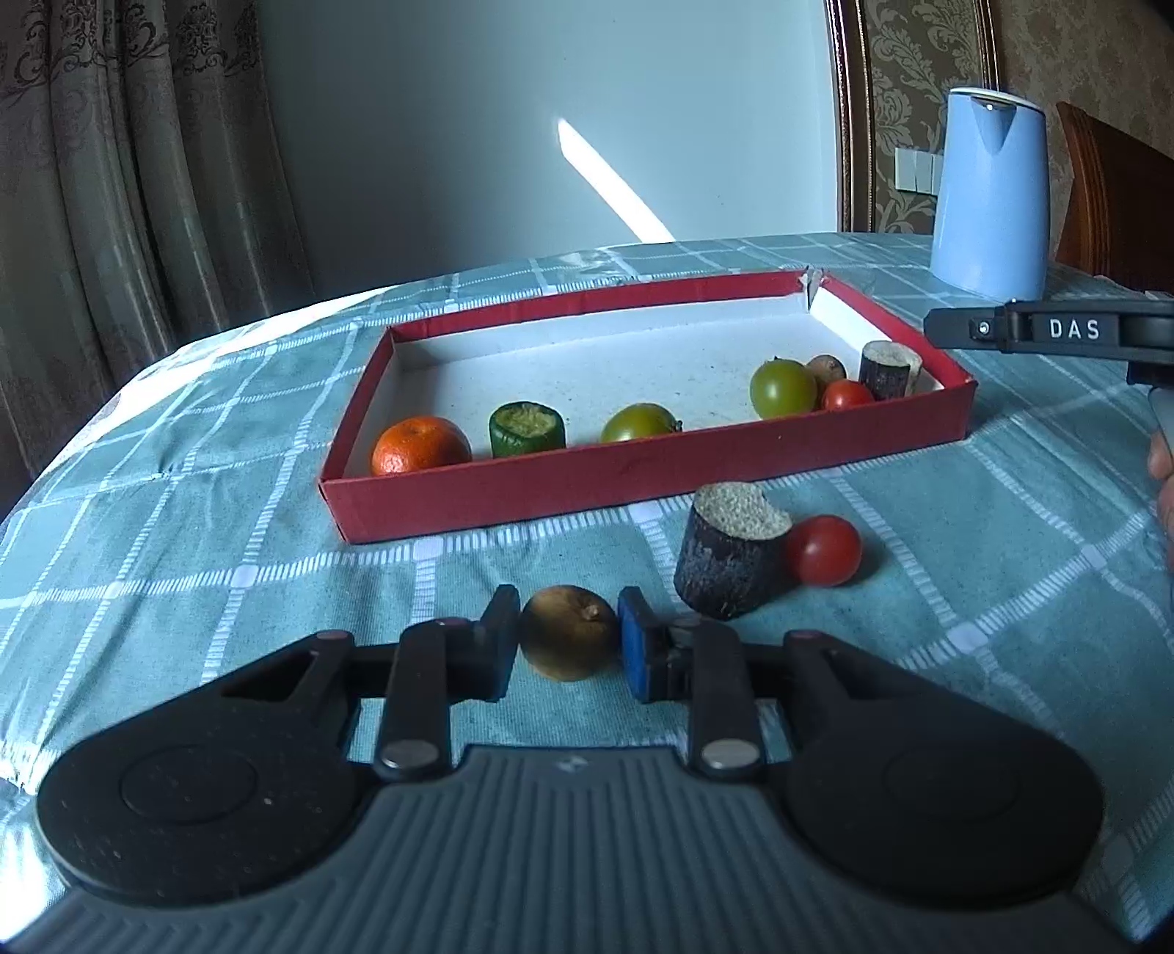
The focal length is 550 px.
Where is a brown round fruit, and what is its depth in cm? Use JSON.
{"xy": [569, 641], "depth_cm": 13.7}
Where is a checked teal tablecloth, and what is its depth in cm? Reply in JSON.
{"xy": [184, 558], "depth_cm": 22.4}
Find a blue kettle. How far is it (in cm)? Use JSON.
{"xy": [991, 195], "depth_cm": 38.4}
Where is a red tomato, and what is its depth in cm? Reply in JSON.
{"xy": [824, 549], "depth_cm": 16.9}
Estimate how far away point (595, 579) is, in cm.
19.6
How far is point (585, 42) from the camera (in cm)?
86.1
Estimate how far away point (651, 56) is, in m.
0.863
